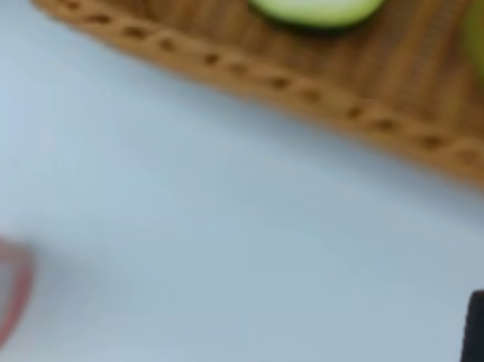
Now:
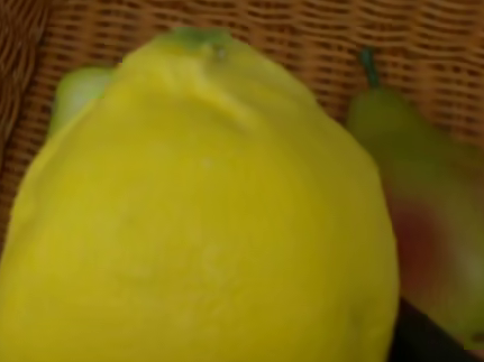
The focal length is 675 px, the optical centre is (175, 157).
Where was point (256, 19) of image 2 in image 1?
out of view
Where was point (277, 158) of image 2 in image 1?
out of view
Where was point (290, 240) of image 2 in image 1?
out of view
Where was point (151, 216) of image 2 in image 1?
out of view
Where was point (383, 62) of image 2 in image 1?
out of view
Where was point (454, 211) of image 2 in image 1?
out of view
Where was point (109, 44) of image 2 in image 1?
out of view
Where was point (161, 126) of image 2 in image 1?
out of view
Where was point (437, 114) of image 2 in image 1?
out of view
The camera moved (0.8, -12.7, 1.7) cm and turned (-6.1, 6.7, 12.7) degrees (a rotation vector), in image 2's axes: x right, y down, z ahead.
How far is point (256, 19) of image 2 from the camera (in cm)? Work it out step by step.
Match in image 1: out of view, so can't triangulate
Estimated depth ~ 29.3 cm
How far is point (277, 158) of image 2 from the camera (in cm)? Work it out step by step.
Match in image 1: out of view, so can't triangulate
Estimated depth ~ 8.4 cm
